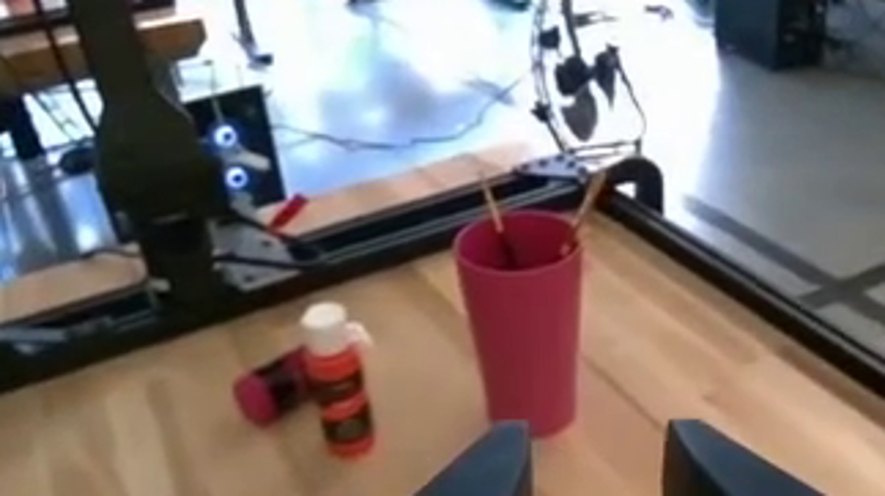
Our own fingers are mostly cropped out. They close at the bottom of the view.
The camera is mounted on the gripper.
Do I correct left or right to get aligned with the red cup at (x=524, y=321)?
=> left
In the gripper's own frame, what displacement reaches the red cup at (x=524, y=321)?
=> left 0.6 inches, down 5.2 inches and forward 15.5 inches
